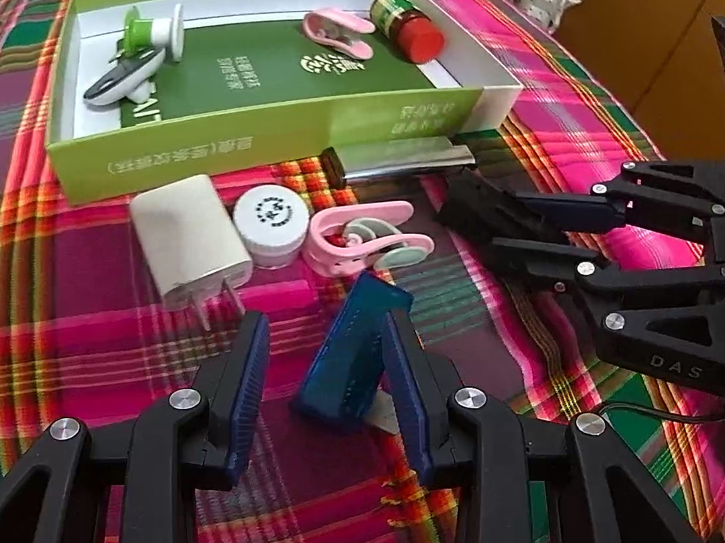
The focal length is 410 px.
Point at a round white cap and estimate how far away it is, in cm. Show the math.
Location: (272, 223)
Opposite edges: (258, 186), (291, 263)
Apparent span = √((291 - 258)² + (263 - 186)²) = 84 px
Physical span ≈ 3.0 cm
Depth = focal length × physical span / apparent span = 410 × 3.0 / 84 = 14.6 cm
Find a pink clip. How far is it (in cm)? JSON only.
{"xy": [337, 35], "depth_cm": 23.9}
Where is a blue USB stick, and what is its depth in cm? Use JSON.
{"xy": [350, 362], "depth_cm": 12.0}
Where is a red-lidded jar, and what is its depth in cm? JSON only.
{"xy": [407, 25], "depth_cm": 24.0}
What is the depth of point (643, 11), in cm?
67.2
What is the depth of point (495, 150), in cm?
21.9
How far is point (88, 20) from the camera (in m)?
0.205
